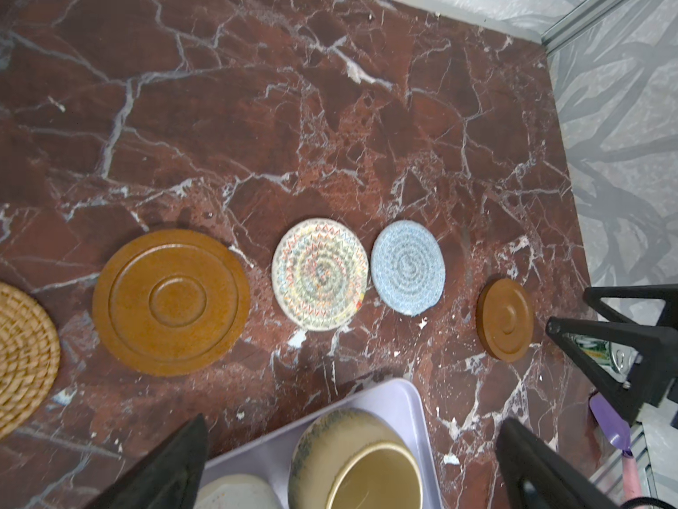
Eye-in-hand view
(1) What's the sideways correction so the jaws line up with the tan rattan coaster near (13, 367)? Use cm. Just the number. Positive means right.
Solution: -22.4
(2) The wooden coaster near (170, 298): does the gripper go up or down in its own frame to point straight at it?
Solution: down
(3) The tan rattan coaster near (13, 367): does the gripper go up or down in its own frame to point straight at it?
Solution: down
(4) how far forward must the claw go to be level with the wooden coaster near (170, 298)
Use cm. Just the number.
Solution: 14.3
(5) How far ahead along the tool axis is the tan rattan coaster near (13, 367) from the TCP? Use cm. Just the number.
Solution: 8.6
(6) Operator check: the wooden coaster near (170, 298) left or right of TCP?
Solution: left
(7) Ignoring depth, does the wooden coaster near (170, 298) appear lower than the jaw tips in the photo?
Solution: no
